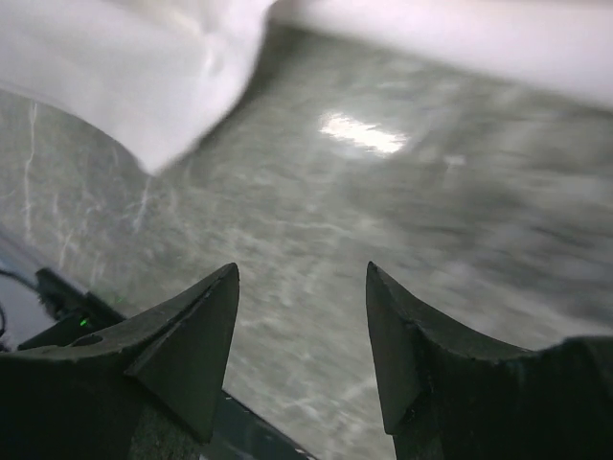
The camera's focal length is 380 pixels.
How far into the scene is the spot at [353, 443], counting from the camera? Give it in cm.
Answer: Looks like 26.1 cm.
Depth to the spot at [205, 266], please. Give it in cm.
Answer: About 26.7 cm.
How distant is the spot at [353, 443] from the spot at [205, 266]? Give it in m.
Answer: roughly 0.161 m
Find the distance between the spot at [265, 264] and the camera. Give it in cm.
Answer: About 23.4 cm.
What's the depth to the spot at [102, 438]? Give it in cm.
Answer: The depth is 6.0 cm.
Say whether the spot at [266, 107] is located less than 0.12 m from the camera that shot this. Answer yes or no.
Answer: no
